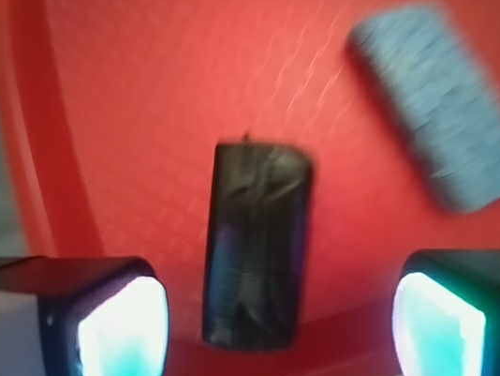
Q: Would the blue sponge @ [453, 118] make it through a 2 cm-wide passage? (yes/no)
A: No.
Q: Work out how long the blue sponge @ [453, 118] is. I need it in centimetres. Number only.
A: 6.8
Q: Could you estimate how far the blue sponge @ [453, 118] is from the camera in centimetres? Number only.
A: 9.4
